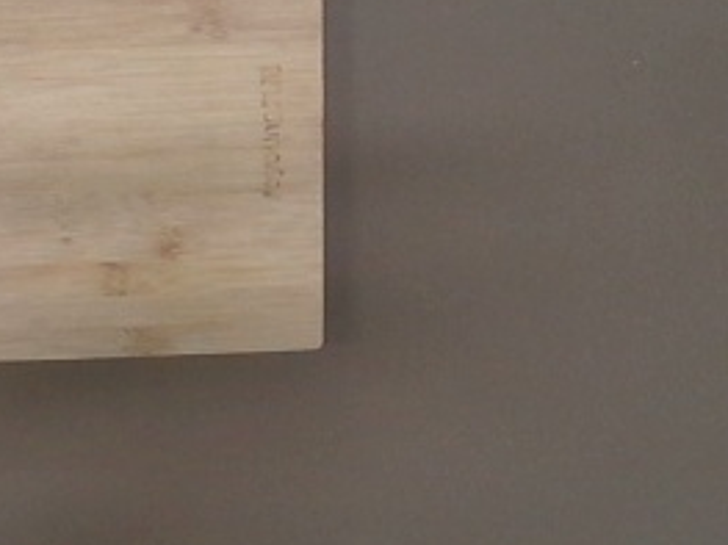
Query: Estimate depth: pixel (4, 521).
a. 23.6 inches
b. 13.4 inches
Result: a
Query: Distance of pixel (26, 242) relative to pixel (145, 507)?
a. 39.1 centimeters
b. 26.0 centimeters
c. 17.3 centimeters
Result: c
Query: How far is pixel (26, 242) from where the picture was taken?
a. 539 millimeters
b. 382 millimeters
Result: a
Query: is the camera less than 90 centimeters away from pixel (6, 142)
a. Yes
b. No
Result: a
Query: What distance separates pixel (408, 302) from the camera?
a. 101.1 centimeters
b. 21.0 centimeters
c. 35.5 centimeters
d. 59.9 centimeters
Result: d
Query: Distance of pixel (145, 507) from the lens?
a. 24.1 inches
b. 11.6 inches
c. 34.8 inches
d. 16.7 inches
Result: a
